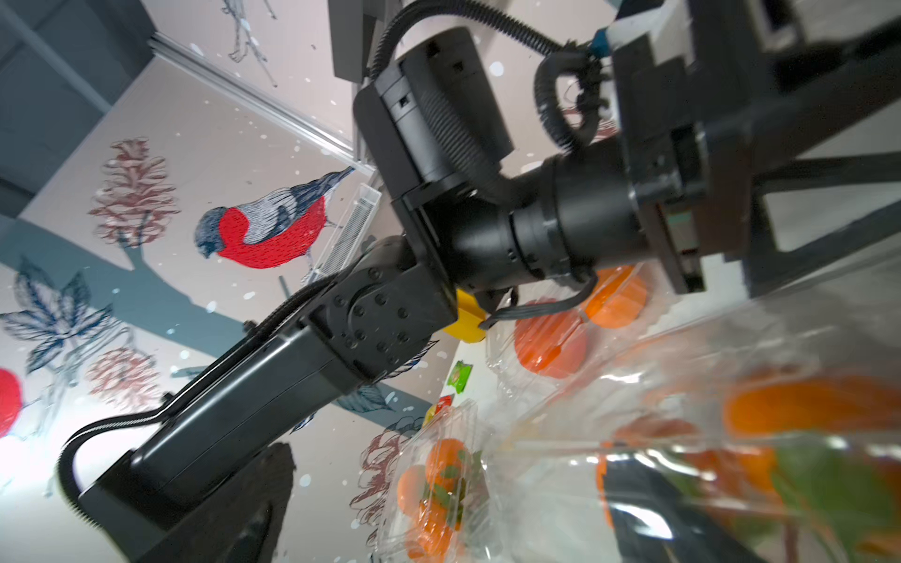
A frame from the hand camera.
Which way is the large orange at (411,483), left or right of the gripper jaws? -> left
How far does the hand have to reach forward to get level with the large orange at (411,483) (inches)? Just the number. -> 7.0
